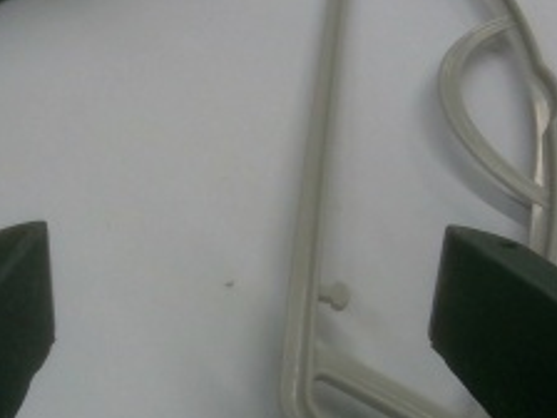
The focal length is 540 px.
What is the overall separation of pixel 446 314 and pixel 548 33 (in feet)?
0.814

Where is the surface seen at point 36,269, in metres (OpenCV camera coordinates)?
(-0.040, 0.010, 0.085)

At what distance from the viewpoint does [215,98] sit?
272mm

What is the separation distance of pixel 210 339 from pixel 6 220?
0.109m

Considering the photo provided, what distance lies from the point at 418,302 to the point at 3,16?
296mm

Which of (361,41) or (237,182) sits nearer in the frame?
(237,182)

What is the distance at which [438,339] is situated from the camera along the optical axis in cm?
10.5

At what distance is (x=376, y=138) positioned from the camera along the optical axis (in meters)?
0.254

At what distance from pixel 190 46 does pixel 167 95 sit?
0.042 metres

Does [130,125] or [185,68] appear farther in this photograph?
[185,68]

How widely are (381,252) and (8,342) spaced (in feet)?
0.530

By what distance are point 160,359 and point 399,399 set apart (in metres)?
0.080

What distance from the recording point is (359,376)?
182 millimetres

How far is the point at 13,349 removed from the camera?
0.075 meters

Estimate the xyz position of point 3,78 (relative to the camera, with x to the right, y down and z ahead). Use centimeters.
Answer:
(-15.4, -7.4, 28.3)

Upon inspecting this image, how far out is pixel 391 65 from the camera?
0.285 m

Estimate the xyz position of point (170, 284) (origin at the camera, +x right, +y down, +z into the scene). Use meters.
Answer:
(-0.042, 0.029, 0.205)

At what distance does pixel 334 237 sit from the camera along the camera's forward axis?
22.0cm

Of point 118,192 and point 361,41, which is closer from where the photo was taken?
point 118,192

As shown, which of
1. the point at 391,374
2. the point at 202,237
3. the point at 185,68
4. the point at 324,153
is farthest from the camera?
the point at 185,68

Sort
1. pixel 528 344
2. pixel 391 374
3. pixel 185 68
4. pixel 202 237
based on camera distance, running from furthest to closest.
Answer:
pixel 185 68
pixel 202 237
pixel 391 374
pixel 528 344

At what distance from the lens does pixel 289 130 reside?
0.257 metres

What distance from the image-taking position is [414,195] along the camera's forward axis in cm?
23.3
